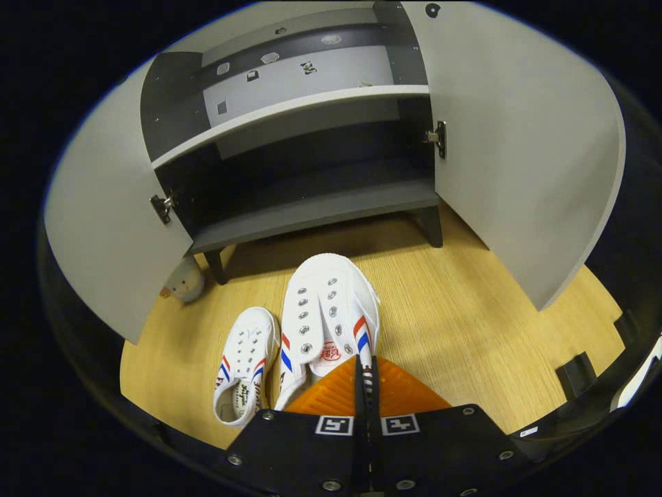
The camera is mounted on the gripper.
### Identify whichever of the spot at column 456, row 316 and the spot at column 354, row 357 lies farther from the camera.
The spot at column 456, row 316, by depth.

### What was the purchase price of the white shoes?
The price of the shoes cannot be determined from the photo.

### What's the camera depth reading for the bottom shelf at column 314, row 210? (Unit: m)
Maybe 0.372 m.

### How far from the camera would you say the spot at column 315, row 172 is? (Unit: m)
About 0.543 m from the camera.

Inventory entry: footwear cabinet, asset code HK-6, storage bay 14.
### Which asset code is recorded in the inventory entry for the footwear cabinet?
HK-6

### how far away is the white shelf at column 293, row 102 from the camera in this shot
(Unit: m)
0.228 m.

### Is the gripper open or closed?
The gripper appears to be closed on part of the larger-looking white shoe.

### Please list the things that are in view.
In view are a pair of white shoes with red and blue stripes, a cabinet with its doors open, a wooden-looking floor, a small rounded object near the cabinet, and a gripper with orange fingers.

